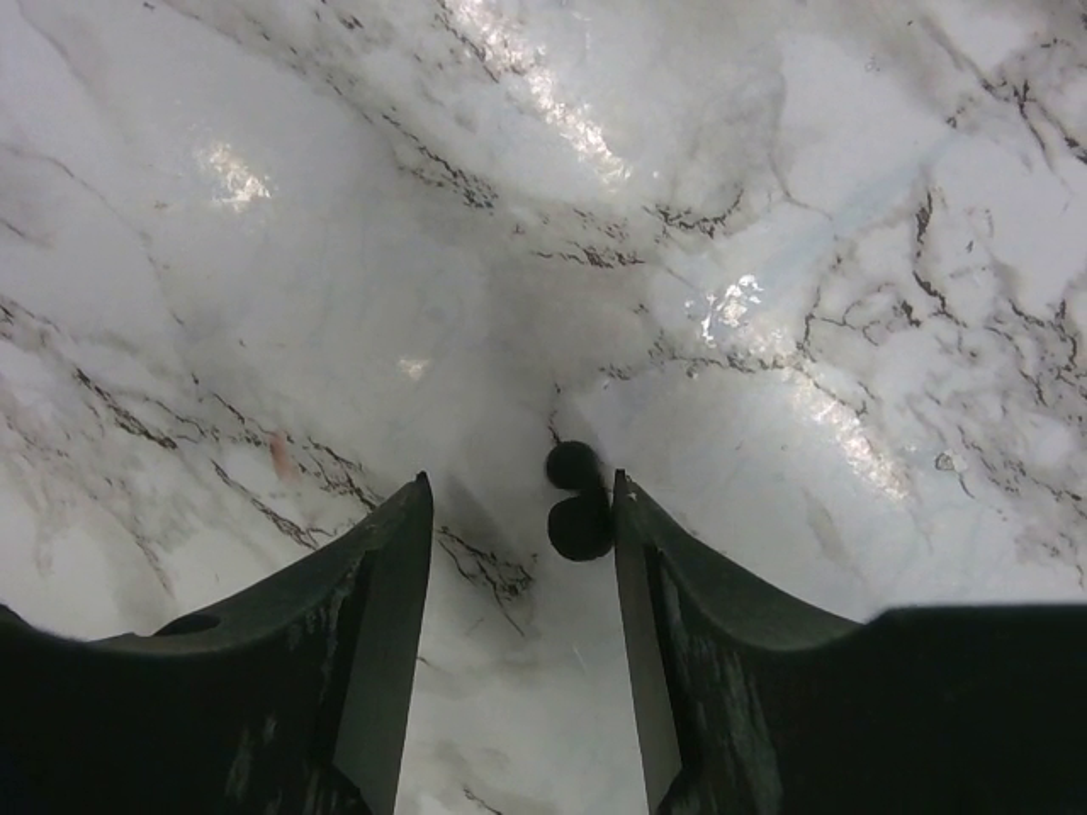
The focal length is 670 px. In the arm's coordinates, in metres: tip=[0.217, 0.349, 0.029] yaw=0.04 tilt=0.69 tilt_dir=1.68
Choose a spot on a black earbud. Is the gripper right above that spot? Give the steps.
Black earbud: at (580, 522)
Where the gripper would land: (527, 479)
Offset right in the picture ≈ 0.013 m
Offset up in the picture ≈ -0.012 m
Picture right, in the arm's axes = (cos(yaw), sin(yaw)) = (cos(0.04), sin(0.04)) = (0.999, 0.040)
Picture up, in the arm's axes = (-sin(yaw), cos(yaw)) = (-0.040, 0.999)
Move = offset right * picture right + offset up * picture up = 0.013 * (0.999, 0.040) + (-0.012) * (-0.040, 0.999) = (0.013, -0.011) m
Goal = tip + move = (0.217, 0.349) + (0.013, -0.011) = (0.230, 0.338) m
Length of the move = sqrt(0.013^2 + (-0.011)^2) = 0.017 m
Lined up (within 0.02 m)? 0.017 < 0.02, so yes
